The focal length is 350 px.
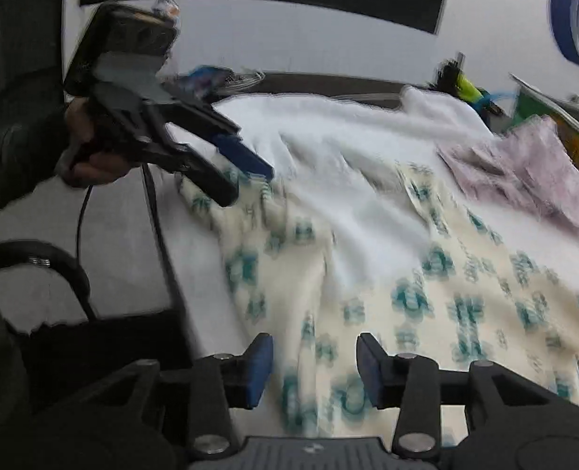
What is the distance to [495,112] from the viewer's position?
32.49 inches

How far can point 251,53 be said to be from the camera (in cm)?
191.2

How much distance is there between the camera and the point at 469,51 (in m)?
2.47

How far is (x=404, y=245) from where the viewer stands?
0.940 feet

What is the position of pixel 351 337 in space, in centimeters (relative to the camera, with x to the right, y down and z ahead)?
(3.8, 6.4, 21.0)

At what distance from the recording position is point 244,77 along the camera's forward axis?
2.147 feet

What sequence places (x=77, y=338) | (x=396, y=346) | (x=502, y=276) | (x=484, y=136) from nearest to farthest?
(x=396, y=346) < (x=502, y=276) < (x=77, y=338) < (x=484, y=136)

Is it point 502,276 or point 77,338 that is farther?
point 77,338

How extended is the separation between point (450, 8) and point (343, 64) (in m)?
1.16

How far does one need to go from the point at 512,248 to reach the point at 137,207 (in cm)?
145.7

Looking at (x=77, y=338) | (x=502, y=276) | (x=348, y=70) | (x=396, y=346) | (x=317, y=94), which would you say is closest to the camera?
(x=396, y=346)

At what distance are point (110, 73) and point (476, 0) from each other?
3.23 m

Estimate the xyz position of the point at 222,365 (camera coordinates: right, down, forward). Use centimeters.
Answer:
(-1.9, 3.5, 9.0)

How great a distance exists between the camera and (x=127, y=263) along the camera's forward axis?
1.18 meters

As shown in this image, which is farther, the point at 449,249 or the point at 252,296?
the point at 449,249

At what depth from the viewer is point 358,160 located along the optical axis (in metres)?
0.39

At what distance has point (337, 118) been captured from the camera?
543mm

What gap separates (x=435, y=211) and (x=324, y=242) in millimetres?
129

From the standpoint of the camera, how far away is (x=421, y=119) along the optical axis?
553 millimetres

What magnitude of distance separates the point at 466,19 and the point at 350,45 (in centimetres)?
125.4

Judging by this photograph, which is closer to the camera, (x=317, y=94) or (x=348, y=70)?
(x=317, y=94)

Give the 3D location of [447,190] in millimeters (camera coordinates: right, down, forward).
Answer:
(165, -49, 341)

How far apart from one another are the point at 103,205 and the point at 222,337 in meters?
1.49
